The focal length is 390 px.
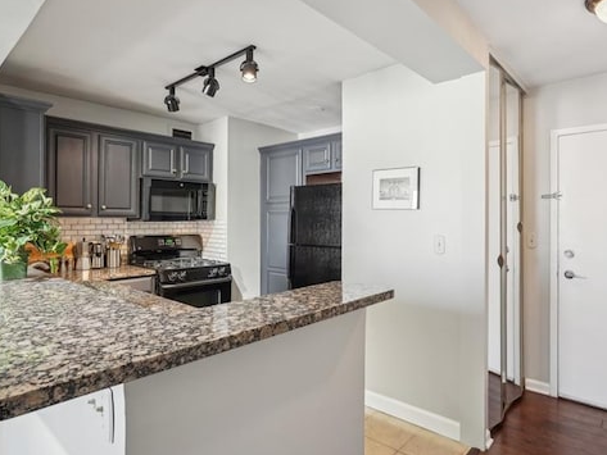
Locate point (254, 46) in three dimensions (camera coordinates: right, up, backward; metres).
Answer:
(-0.30, 1.12, -2.41)

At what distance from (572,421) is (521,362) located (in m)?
0.50

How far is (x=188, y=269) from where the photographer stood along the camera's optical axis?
3721mm

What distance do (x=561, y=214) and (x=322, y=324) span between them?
2493 mm

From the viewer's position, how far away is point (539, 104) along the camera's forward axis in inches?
116

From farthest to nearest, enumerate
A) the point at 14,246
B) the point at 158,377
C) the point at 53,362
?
the point at 14,246 → the point at 158,377 → the point at 53,362

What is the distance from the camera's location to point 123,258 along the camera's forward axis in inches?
158

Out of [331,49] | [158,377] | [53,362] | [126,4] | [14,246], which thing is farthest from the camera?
[331,49]

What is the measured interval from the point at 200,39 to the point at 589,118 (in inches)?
107

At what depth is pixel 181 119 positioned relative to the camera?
432 centimetres

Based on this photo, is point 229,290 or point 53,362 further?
point 229,290

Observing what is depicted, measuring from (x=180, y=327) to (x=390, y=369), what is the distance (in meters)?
2.10

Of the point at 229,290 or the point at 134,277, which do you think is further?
the point at 229,290

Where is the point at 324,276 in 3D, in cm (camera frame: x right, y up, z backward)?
(17, -39, -316)

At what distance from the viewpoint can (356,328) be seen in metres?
1.43

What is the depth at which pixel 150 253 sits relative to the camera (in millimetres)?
4103

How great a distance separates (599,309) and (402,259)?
1.49 meters

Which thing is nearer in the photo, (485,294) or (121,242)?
(485,294)

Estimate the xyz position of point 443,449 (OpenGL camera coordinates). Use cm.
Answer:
(80, -127, -225)

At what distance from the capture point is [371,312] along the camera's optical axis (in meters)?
2.80

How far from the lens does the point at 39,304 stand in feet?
3.80

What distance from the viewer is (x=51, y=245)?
1694 mm

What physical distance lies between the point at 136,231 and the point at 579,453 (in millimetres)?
4003
